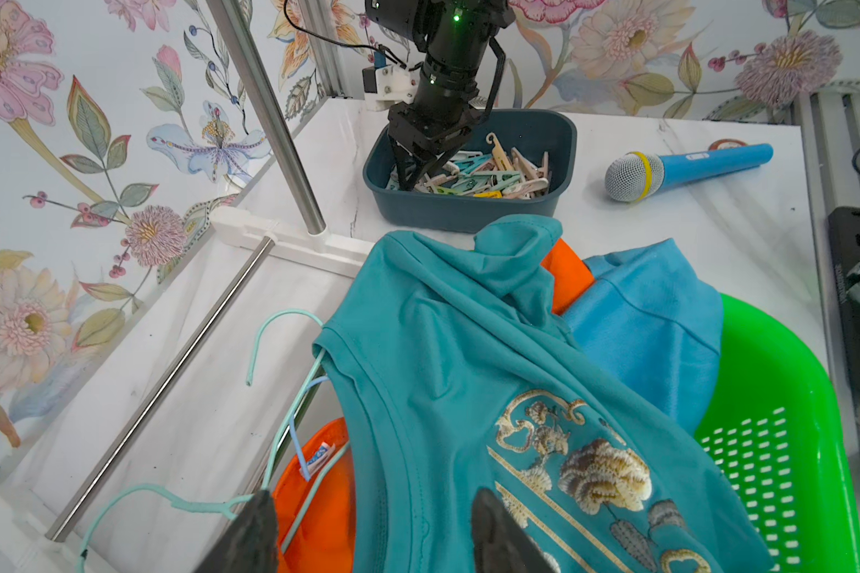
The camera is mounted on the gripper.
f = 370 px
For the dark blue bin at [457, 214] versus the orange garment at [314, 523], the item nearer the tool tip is the orange garment.
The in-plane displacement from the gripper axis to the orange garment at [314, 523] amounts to 3.6 cm left and 12.1 cm down.
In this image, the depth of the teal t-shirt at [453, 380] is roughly 23.6 cm.
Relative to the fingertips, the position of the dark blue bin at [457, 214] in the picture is higher.
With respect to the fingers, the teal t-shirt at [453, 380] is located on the right.
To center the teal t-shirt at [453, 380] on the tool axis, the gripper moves 5.0 cm right and 6.0 cm down.
